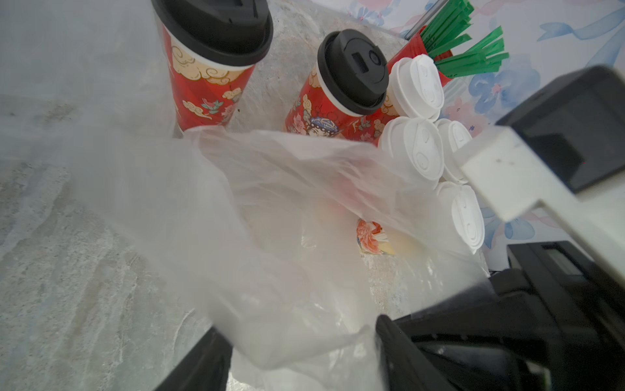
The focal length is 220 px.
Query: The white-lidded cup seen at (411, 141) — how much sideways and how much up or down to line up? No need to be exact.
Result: 11cm right / 4cm up
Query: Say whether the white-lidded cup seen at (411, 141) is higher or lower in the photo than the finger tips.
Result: higher
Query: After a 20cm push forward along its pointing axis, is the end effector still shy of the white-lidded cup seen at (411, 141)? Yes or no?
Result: no
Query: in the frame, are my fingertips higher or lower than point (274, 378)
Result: higher
